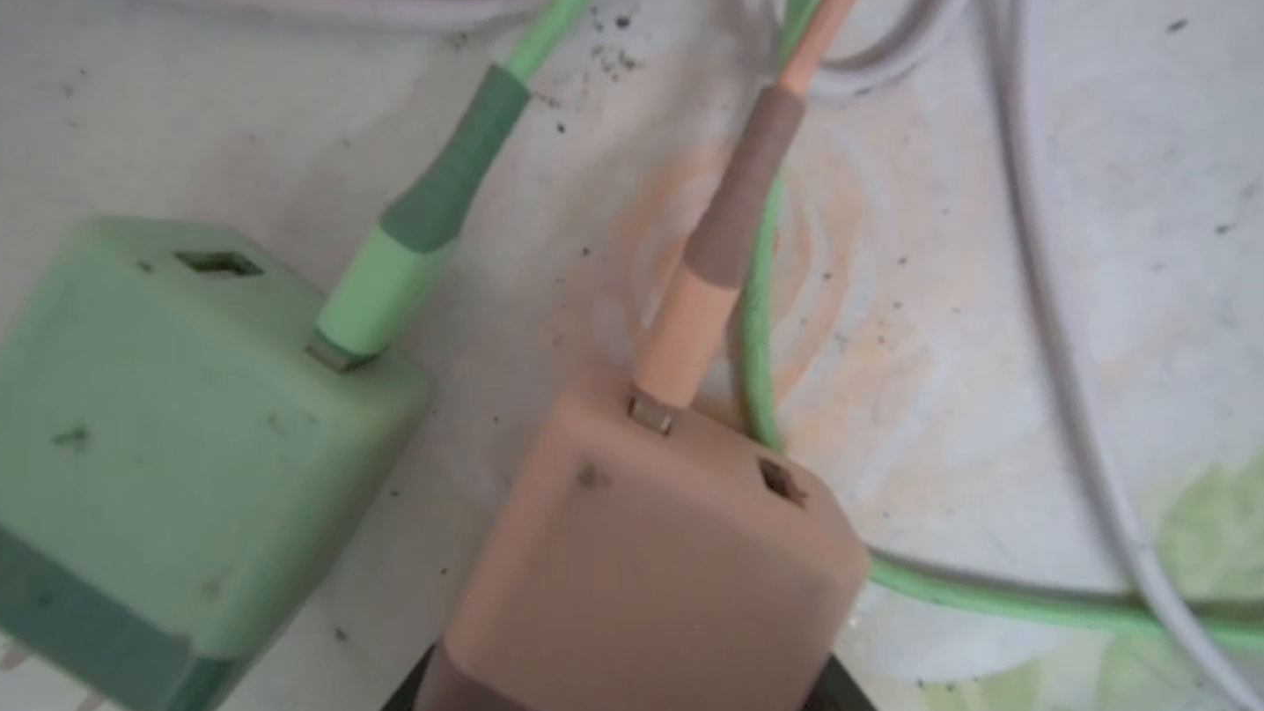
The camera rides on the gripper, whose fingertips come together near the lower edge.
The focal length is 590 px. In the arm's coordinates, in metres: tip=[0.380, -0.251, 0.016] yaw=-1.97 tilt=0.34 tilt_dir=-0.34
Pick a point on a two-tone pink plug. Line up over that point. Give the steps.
Two-tone pink plug: at (648, 606)
Going straight down, the gripper lands at: (625, 681)
Gap right in the image ≈ 0.003 m
Gap up in the image ≈ 0.027 m
Image right, in the arm's axes = (cos(yaw), sin(yaw)) = (cos(-1.97), sin(-1.97)) = (-0.389, -0.921)
Image up, in the arm's axes = (-sin(yaw), cos(yaw)) = (0.921, -0.389)
Move = gap right · image right + gap up · image up = 0.003 · (-0.389, -0.921) + 0.027 · (0.921, -0.389) = (0.024, -0.013) m
Target = tip + move = (0.380, -0.251) + (0.024, -0.013) = (0.404, -0.264) m
Length of the move = √(0.024² + (-0.013)²) = 0.027 m
Lined up before the move (within 0.02 m)? 0.027 ≥ 0.02, so no
